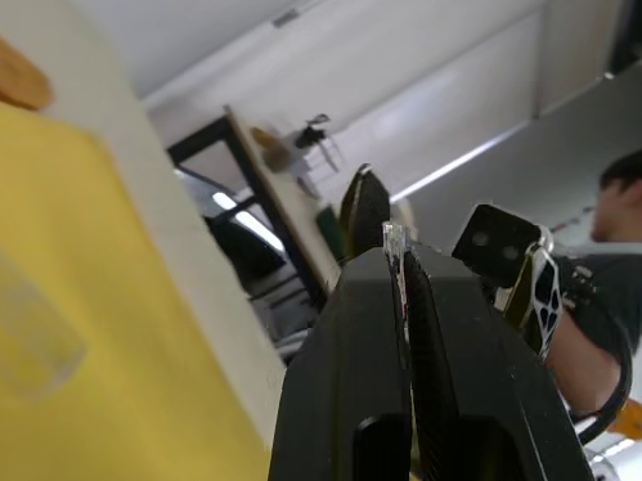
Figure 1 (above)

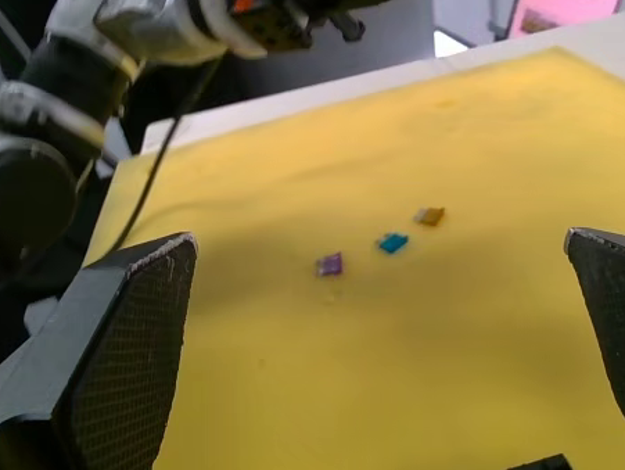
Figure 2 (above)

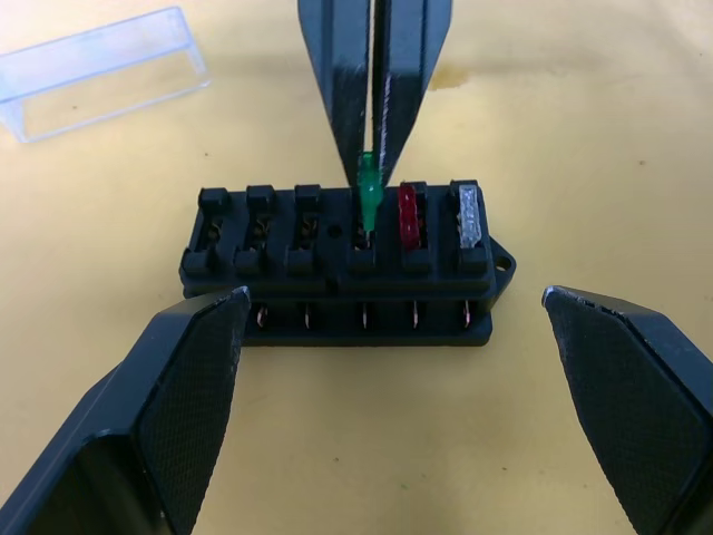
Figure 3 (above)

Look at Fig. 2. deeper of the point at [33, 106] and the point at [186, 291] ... The point at [33, 106]
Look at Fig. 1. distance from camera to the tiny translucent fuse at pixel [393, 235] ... 101mm
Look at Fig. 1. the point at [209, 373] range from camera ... 530mm
